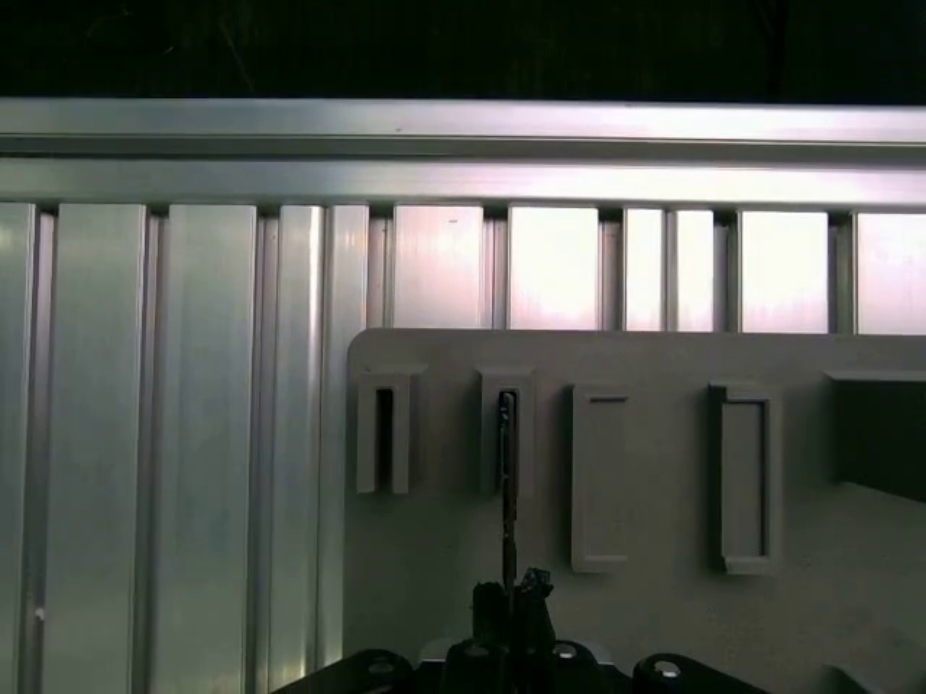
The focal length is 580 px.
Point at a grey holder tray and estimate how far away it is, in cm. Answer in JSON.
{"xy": [721, 509], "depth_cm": 17.9}
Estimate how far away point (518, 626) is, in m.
0.127
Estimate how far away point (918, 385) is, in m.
0.152
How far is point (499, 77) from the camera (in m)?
0.977
